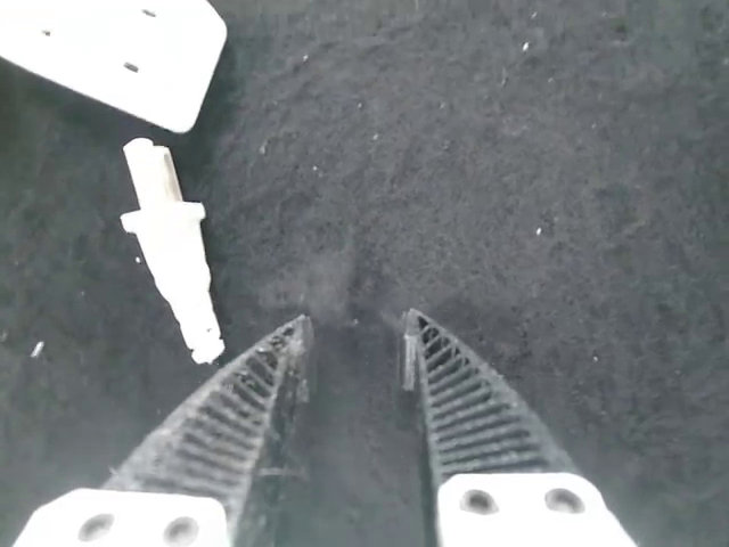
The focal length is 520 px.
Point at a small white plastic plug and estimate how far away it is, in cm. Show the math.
Pixel: (165, 222)
Edge pixels: (126, 146), (216, 316)
Apparent size = sqrt((216 - 126)^2 + (316 - 146)^2) = 192 px
True size: about 4.8 cm
Depth = focal length * true size / apparent size = 520 * 4.8 / 192 = 13.0 cm
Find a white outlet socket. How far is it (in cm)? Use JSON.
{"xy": [142, 57], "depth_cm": 11.3}
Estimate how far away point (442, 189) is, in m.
0.13
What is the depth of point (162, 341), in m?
0.14
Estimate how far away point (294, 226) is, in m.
0.14
